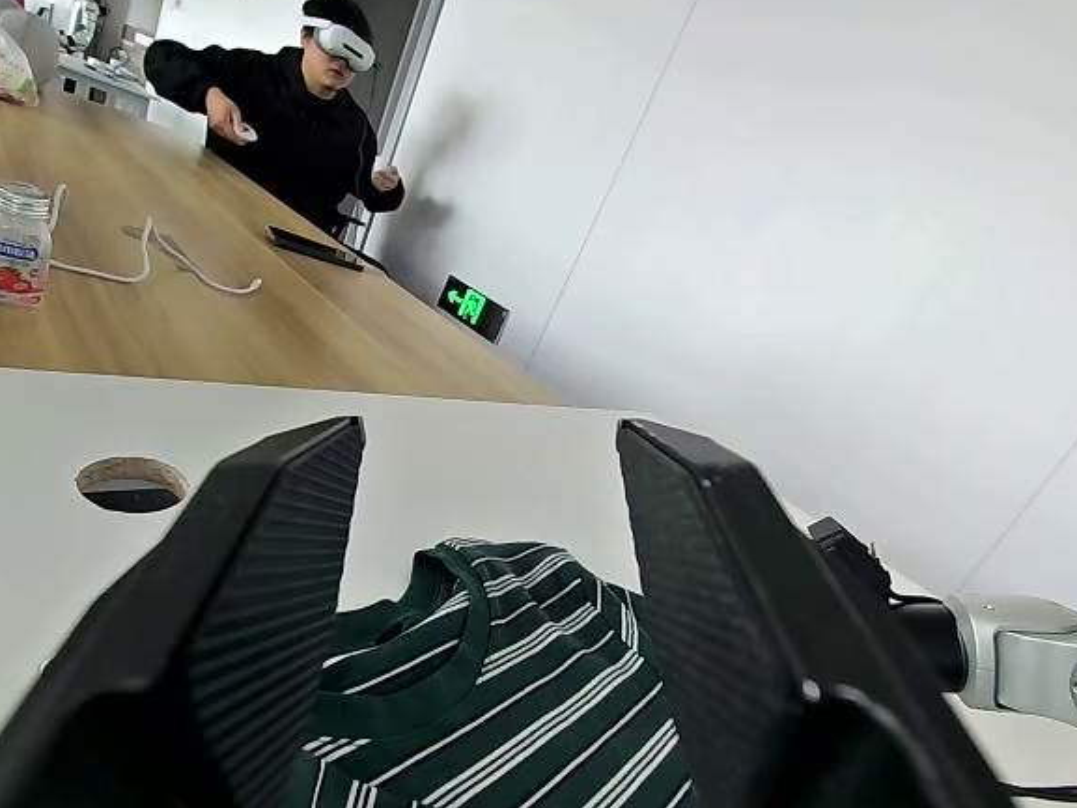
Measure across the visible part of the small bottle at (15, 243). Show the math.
Physical size ≈ 8.3 cm
Edge pixels: (8, 301), (23, 183)
Size in the image = √((23 − 8)² + (301 − 183)²) = 119 px
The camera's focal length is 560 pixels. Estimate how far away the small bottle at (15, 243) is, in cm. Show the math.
Depth = focal length × physical size / size in the image = 560 × 8.3 / 119 = 39.1 cm
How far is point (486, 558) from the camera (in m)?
0.334
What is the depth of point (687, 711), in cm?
7.1
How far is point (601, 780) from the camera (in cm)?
23.9
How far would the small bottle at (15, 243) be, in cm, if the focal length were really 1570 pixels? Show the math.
Depth = focal length × physical size / size in the image = 1570 × 8.3 / 119 = 109.5 cm
